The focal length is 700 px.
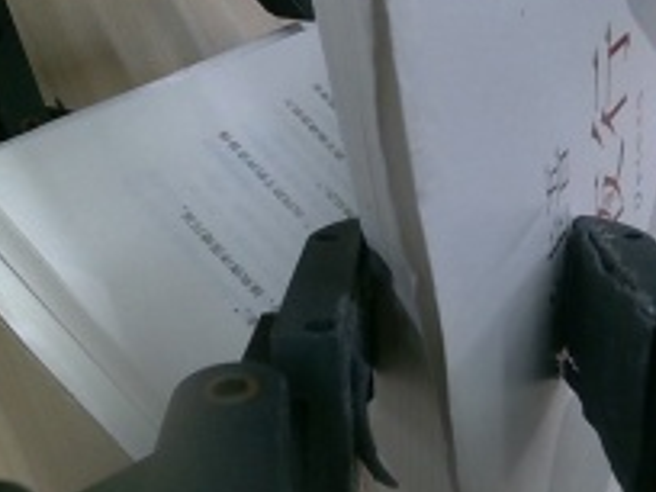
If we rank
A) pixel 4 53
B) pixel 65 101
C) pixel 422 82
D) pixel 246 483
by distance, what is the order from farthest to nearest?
pixel 65 101, pixel 4 53, pixel 422 82, pixel 246 483

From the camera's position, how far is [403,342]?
94 millimetres

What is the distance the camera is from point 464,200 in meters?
0.084

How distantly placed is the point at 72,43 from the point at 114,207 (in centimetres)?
11.7

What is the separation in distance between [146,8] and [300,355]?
22.6 centimetres

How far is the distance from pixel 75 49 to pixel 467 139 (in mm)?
211

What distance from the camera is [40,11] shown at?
260mm

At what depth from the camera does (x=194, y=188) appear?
177mm

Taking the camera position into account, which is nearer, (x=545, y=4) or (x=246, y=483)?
(x=246, y=483)

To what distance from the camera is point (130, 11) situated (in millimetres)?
266

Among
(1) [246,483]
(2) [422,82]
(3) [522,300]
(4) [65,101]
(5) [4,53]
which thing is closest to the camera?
(1) [246,483]

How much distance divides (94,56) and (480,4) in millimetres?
206

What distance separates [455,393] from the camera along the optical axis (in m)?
0.089

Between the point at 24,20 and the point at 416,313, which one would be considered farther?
the point at 24,20

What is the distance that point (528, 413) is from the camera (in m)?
0.107

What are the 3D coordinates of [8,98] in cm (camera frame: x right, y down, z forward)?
(-7.7, -3.6, 17.9)

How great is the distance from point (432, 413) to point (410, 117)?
0.040m

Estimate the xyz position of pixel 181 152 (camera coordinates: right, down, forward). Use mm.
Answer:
(-36, -23, 181)

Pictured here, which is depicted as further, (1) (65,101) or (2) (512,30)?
(1) (65,101)

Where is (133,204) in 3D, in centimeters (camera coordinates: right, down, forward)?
(-4.5, -1.0, 17.0)

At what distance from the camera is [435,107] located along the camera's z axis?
78 mm

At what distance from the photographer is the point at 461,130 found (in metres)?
0.082

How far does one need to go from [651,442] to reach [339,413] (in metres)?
0.035
